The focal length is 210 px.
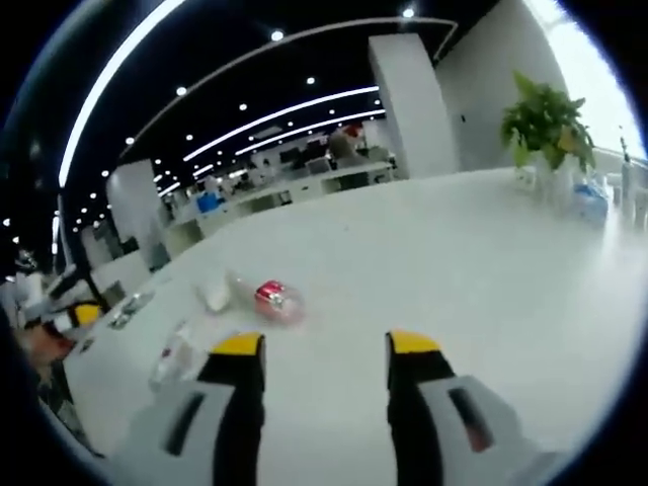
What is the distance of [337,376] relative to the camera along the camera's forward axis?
0.16 metres

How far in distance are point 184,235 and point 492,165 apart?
15.670 ft

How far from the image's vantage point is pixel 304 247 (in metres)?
0.48

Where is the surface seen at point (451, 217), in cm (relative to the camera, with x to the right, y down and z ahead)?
(29.1, -5.5, 42.6)

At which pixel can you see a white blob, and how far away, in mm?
[214, 295], 285 mm

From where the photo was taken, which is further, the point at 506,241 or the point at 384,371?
the point at 506,241

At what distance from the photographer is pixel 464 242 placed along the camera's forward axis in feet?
1.01

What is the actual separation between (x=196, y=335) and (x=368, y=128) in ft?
15.02

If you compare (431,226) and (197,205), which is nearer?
(431,226)

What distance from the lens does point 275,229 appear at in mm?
714

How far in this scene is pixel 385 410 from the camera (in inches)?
4.49

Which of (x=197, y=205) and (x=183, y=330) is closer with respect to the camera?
(x=183, y=330)

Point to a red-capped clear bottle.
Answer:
(275, 299)

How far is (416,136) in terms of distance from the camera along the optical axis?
6.807 feet

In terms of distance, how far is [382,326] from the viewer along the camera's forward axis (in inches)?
7.92

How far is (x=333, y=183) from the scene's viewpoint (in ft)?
8.62

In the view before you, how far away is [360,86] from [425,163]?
250.5 centimetres

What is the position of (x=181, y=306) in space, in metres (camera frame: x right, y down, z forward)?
(-0.284, 0.129, 0.336)

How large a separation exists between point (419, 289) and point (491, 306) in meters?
0.10
